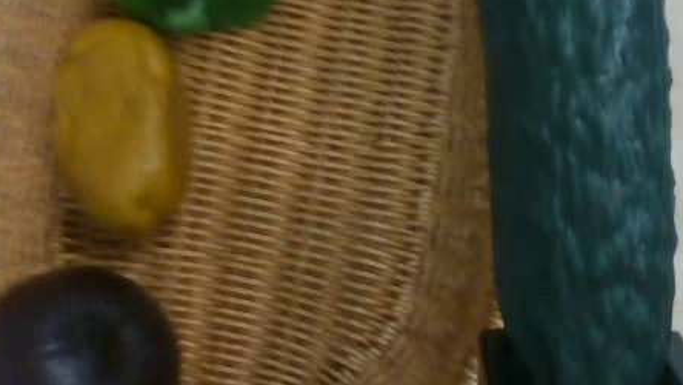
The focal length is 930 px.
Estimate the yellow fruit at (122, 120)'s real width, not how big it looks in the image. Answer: 2.2 in
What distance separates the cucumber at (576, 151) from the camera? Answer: 5.6 in
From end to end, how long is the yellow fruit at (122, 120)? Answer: 3.5 in
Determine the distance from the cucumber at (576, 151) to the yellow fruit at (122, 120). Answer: 11.1 in
